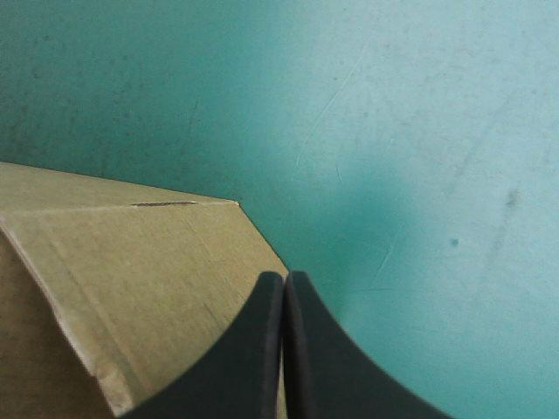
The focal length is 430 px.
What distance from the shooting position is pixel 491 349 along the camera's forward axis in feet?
0.798

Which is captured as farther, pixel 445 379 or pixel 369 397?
pixel 445 379

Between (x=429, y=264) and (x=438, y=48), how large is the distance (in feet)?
0.396

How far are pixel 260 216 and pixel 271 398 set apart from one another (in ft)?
0.666

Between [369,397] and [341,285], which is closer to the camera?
[369,397]

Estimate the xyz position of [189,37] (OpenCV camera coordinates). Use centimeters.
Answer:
(-5.5, -9.4, 26.9)

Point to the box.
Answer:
(132,263)

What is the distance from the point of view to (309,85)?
0.255m

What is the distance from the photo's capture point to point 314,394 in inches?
2.58

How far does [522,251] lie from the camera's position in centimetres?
23.7

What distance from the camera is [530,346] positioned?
23.9cm

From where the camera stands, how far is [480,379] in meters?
0.245

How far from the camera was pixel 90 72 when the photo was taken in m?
0.284

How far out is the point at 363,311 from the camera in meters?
0.258

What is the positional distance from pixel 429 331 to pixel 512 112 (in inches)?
5.13

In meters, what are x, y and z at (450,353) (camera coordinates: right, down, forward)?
(0.098, 0.094, 0.248)

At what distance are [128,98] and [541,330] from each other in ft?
0.915
